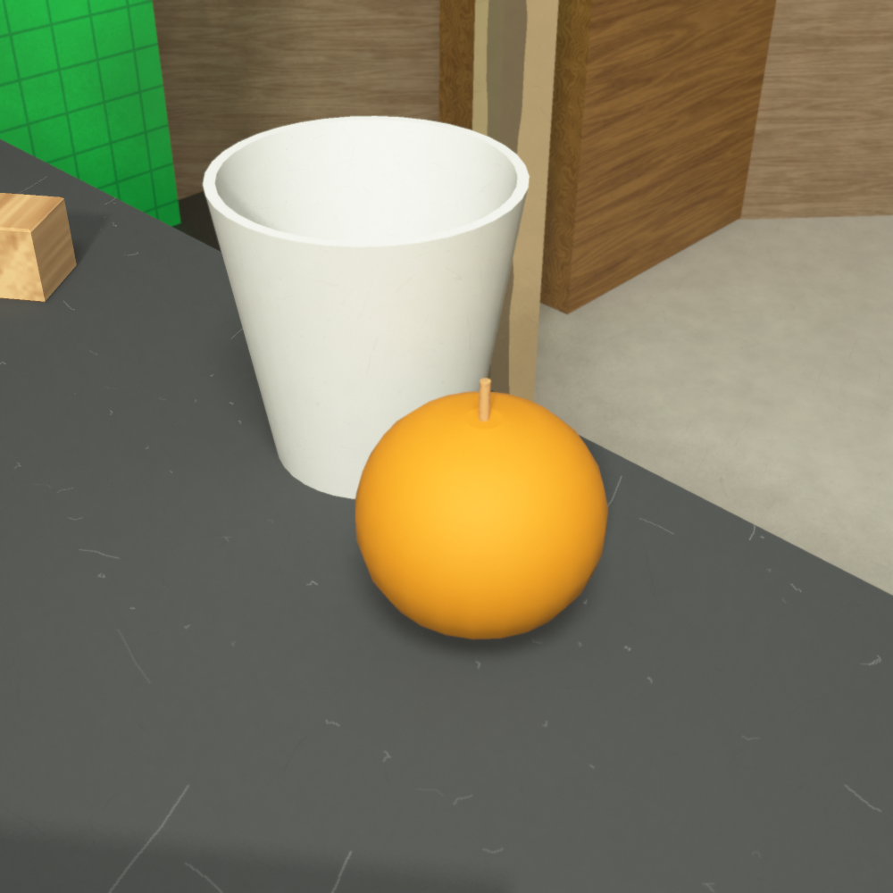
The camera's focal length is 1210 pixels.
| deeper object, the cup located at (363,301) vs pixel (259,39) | Pixel (259,39) |
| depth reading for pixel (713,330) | 2.20 meters |
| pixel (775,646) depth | 0.30 meters |
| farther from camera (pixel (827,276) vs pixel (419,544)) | Pixel (827,276) |
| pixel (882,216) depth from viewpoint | 2.60 meters |
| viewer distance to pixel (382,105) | 2.37 meters |
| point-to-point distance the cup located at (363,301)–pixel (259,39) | 2.14 meters |
